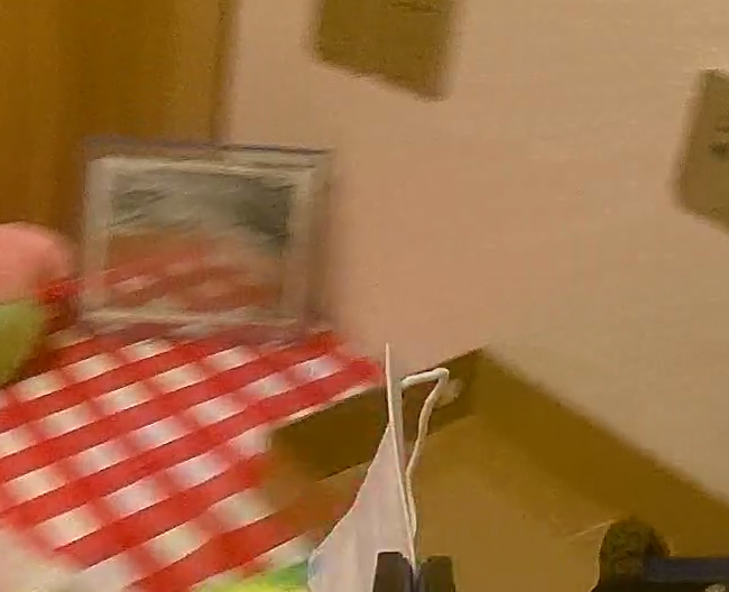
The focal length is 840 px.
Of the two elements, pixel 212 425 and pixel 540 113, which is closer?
pixel 540 113

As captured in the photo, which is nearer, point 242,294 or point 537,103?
point 537,103

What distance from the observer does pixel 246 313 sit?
74.0 cm

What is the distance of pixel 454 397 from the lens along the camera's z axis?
26.08 inches

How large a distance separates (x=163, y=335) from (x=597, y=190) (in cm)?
40.0

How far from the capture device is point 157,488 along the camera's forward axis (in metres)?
0.571

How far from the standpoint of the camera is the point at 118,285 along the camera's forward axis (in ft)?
2.368

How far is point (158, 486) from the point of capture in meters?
0.572

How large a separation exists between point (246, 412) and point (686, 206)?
371 mm

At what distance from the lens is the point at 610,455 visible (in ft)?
1.895

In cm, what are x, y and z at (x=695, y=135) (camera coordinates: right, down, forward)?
(19.9, -10.1, 47.5)

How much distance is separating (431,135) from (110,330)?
0.328 meters

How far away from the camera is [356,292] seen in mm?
773

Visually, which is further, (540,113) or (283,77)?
(283,77)

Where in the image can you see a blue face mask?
[383, 484]

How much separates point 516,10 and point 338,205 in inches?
10.53

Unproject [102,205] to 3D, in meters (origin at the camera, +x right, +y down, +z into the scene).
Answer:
(-0.229, -0.081, 0.708)

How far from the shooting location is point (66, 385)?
2.189 ft
